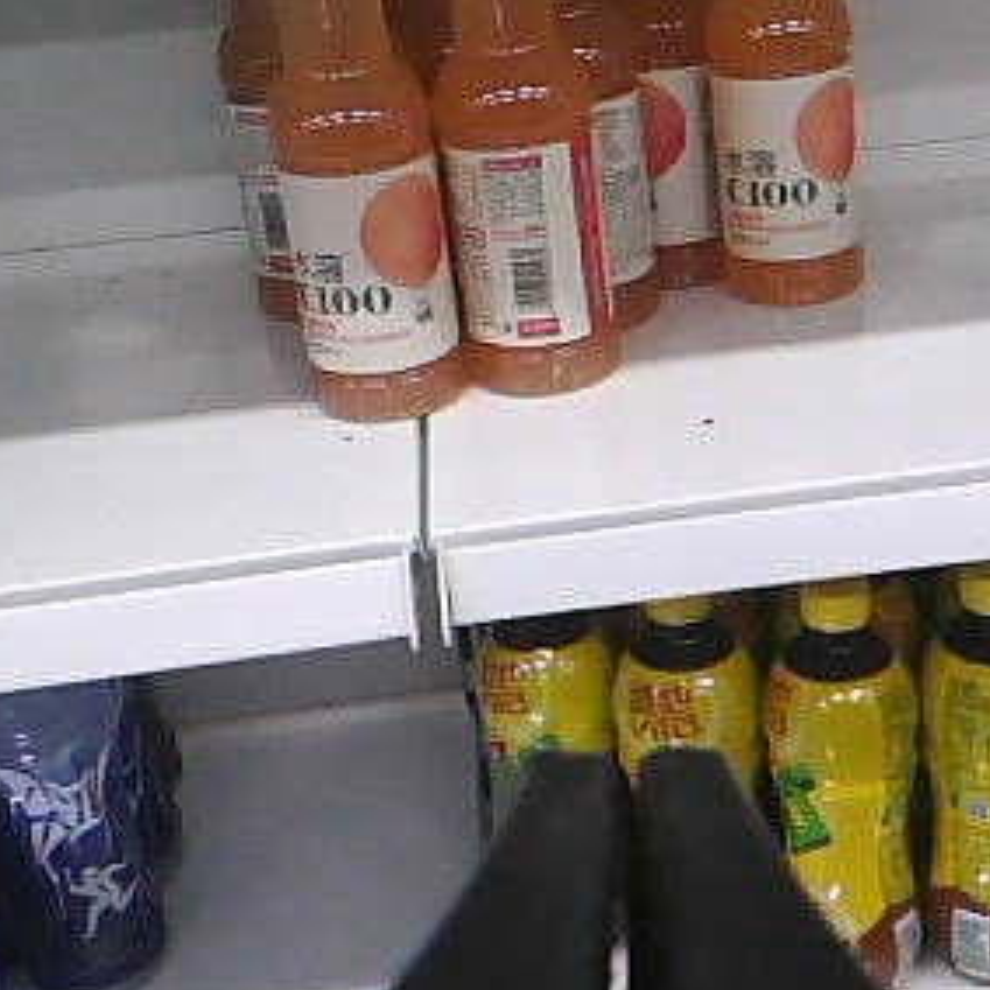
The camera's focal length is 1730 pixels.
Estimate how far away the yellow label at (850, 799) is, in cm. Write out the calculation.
Real size ~ 5.8 cm
Edges: (778, 799), (911, 799)
Size in the image = 911 - 778 = 133 px
Distance = focal length * real size / size in the image = 1730 * 5.8 / 133 = 75.4 cm
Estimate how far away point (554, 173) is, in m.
0.674
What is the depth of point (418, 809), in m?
0.956
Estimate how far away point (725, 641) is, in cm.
75.8
